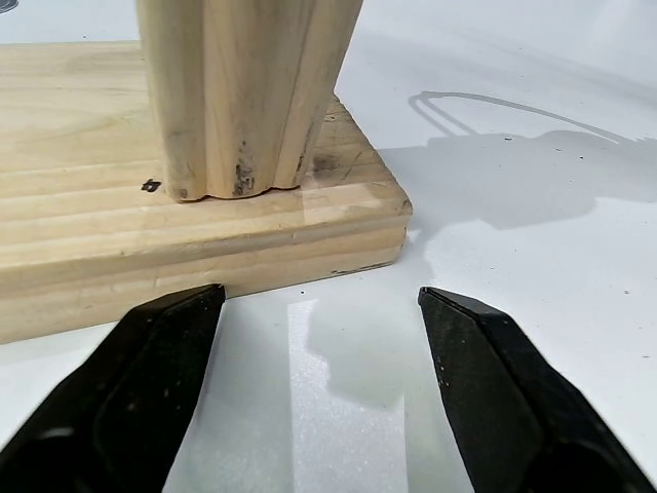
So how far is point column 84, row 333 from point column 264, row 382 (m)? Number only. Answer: 0.055
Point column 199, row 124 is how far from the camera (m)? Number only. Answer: 0.083
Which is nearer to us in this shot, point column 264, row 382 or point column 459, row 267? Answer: point column 264, row 382
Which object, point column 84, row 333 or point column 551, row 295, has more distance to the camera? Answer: point column 551, row 295
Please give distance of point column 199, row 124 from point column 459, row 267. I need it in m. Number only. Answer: 0.104
